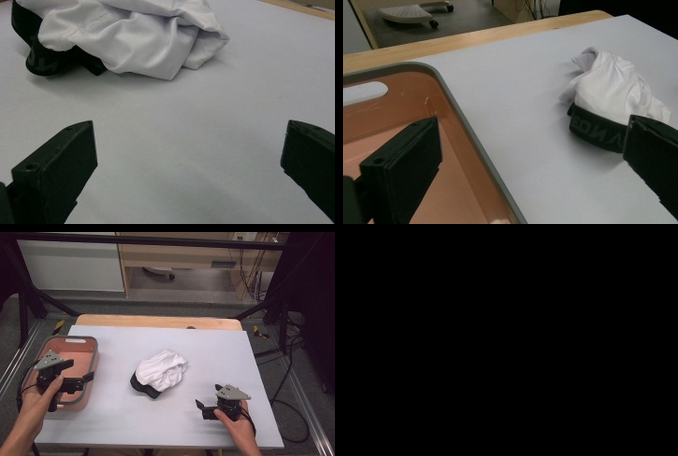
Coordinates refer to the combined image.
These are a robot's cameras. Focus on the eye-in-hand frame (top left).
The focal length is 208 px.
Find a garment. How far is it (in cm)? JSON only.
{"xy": [142, 39], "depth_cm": 18.7}
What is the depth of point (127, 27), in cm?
18.5
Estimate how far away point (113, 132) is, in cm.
16.0
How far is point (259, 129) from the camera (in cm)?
16.6
